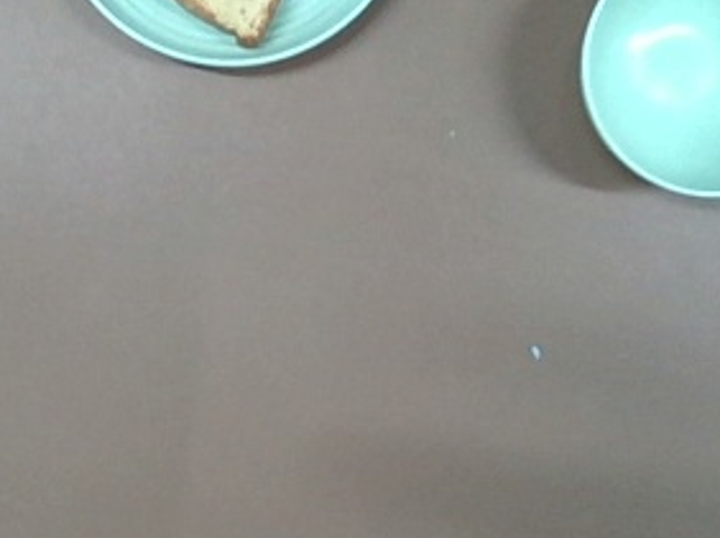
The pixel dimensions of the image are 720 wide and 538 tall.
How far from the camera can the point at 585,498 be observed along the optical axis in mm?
588

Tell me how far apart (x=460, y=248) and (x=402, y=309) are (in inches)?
1.88

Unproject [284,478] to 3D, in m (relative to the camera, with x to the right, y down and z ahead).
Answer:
(-0.045, 0.122, 0.577)

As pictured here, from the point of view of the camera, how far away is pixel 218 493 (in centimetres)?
57.5

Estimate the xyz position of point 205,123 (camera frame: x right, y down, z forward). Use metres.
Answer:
(-0.089, -0.083, 0.557)

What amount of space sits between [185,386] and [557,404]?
0.214 metres

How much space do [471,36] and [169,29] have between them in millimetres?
168

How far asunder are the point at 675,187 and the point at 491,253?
10.2 centimetres

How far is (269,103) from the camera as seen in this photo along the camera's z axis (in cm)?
55.9

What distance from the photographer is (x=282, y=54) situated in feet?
1.770

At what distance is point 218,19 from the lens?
53.7cm

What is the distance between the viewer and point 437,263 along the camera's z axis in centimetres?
57.1

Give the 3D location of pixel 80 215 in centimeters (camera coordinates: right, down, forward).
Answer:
(-16.2, -3.1, 55.7)

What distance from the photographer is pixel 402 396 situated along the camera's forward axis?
1.892ft

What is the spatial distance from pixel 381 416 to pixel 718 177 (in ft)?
0.730

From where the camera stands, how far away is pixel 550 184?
57.1cm

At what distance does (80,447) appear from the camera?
0.568 metres

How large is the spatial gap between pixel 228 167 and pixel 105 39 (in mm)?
101
